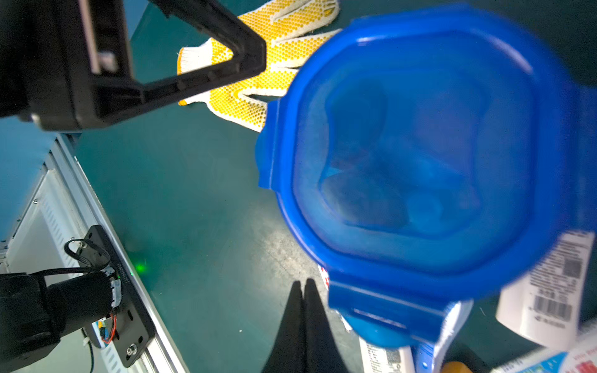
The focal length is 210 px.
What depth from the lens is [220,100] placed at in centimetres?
26.7

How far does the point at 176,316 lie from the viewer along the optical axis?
0.294 meters

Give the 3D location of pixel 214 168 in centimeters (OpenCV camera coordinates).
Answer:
(-11.0, -2.3, 27.6)

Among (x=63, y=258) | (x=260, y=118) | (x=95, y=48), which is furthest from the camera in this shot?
(x=63, y=258)

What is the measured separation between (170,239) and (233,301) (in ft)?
0.413

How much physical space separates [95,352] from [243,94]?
0.424m

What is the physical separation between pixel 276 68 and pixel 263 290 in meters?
0.240

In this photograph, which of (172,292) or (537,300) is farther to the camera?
(172,292)

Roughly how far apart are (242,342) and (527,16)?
401 mm

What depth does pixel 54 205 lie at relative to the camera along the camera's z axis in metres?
0.408

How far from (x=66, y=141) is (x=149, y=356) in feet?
1.309

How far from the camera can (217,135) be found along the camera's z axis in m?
0.276

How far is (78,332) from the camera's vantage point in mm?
377

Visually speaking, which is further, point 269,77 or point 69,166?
point 69,166

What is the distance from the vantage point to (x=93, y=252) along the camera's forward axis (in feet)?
1.127

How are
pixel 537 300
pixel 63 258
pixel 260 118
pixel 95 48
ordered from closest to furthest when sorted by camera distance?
pixel 95 48 → pixel 537 300 → pixel 260 118 → pixel 63 258

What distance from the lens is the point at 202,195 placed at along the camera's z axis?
0.929ft

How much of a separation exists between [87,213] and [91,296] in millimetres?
154

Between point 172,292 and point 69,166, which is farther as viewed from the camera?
point 69,166

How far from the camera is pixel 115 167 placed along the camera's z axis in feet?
1.161

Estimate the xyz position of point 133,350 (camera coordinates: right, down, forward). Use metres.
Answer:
(-0.225, 0.207, 0.300)

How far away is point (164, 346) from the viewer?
0.300 metres

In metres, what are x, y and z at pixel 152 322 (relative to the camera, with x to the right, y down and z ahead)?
(-0.206, 0.178, 0.308)
